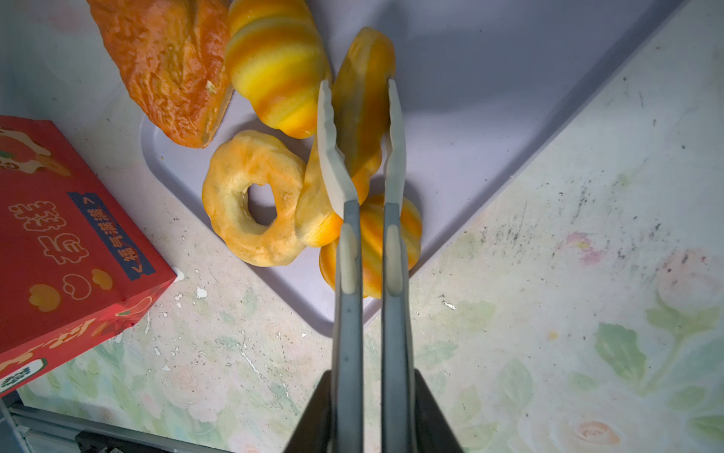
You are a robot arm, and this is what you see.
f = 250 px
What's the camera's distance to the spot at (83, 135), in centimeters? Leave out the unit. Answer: 27.1
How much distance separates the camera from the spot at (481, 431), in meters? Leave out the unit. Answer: 0.244
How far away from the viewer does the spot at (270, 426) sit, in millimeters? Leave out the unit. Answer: 319
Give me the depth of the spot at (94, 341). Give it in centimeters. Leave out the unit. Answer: 27.0
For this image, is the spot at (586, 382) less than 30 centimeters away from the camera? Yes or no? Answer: Yes
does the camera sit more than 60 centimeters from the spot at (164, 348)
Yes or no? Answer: No
